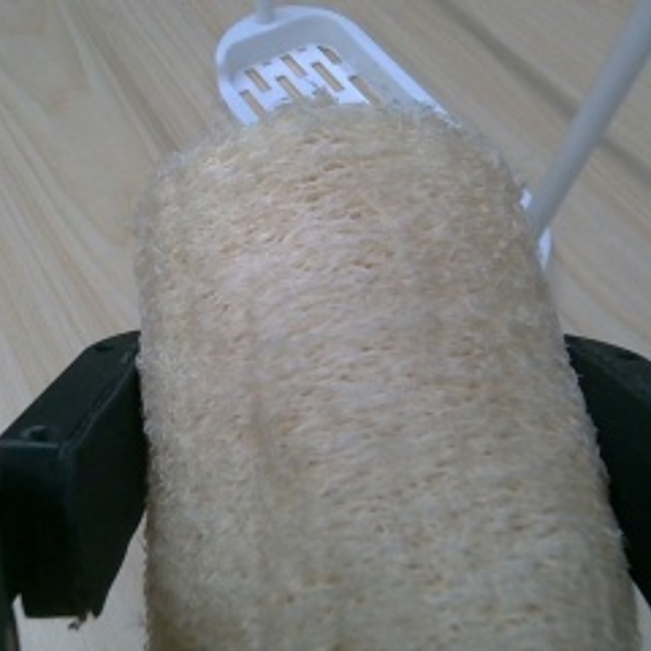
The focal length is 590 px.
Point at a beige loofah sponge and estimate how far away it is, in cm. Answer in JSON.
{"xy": [362, 408], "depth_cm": 6.5}
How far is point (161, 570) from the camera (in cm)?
7.3
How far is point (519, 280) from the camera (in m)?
0.078
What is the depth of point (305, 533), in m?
0.062
